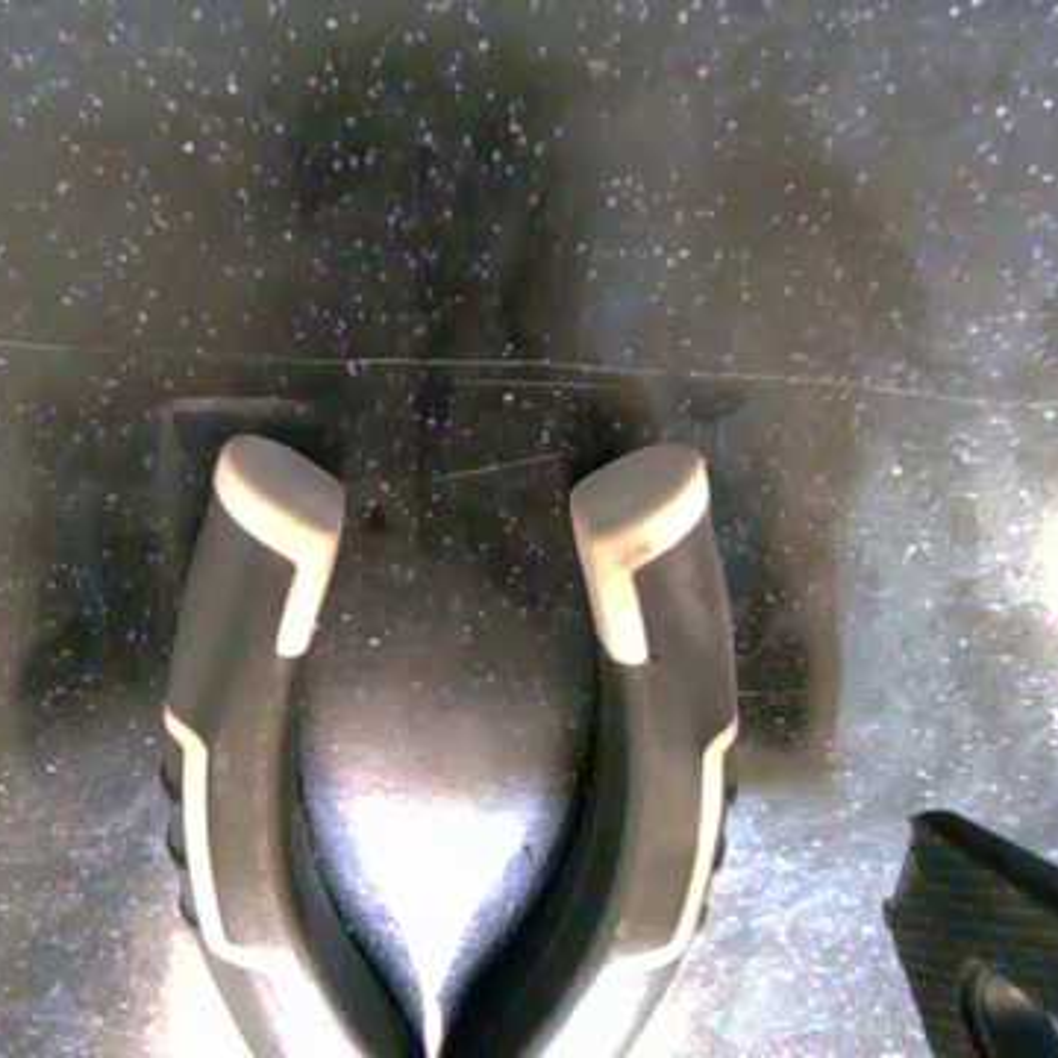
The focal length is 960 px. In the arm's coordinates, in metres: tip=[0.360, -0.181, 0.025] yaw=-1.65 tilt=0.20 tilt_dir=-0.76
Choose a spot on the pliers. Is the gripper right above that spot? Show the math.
Pliers: at (565, 994)
Going straight down, the gripper lands at: (407, 806)
Error right in the image ≈ 0.017 m
Error up in the image ≈ -0.016 m
Image right, in the arm's axes = (cos(yaw), sin(yaw)) = (cos(-1.65), sin(-1.65)) = (-0.079, -0.997)
Image up, in the arm's axes = (-sin(yaw), cos(yaw)) = (0.997, -0.079)
Move = error right × image right + error up × image up = 0.017 × (-0.079, -0.997) + (-0.016) × (0.997, -0.079) = (-0.017, -0.016) m
New position = tip + move = (0.360, -0.181) + (-0.017, -0.016) = (0.343, -0.197) m
Distance to move = √((-0.017)² + (-0.016)²) = 0.023 m
Lined up (within 0.02 m)? 0.023 ≥ 0.02, so no
